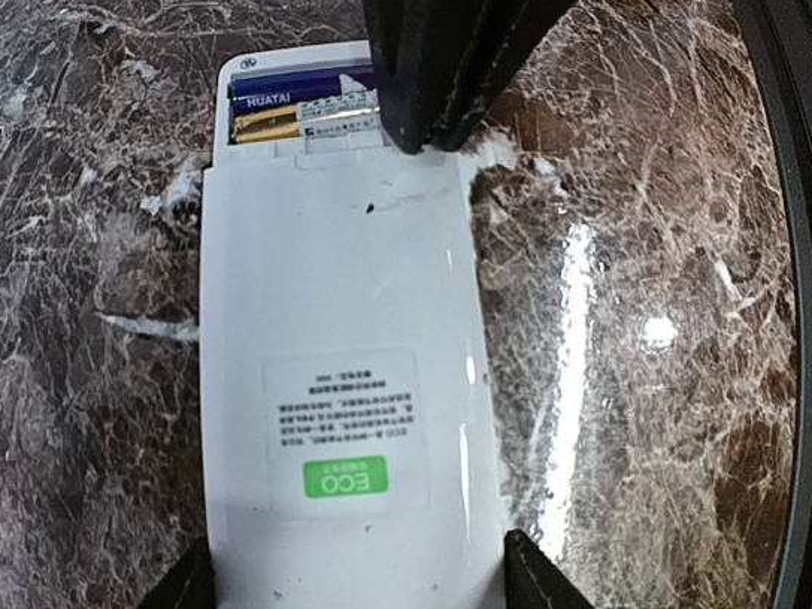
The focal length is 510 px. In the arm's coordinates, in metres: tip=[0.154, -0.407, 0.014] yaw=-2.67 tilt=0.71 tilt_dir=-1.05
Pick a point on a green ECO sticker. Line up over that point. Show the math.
Green ECO sticker: pixel (357, 475)
Where the gripper would land: (362, 561)
Error right in the image ≈ 0.000 m
Error up in the image ≈ 0.019 m
Image right, in the arm's axes = (cos(yaw), sin(yaw)) = (cos(-2.67), sin(-2.67)) = (-0.891, -0.454)
Image up, in the arm's axes = (-sin(yaw), cos(yaw)) = (0.454, -0.891)
Move = error right × image right + error up × image up = 0.000 × (-0.891, -0.454) + 0.019 × (0.454, -0.891) = (0.009, -0.017) m
Goal = tip + move = (0.154, -0.407) + (0.009, -0.017) = (0.163, -0.424) m
Length of the move = √(0.009² + (-0.017)²) = 0.019 m
Lined up before the move (within 0.02 m)? 0.019 < 0.02, so yes
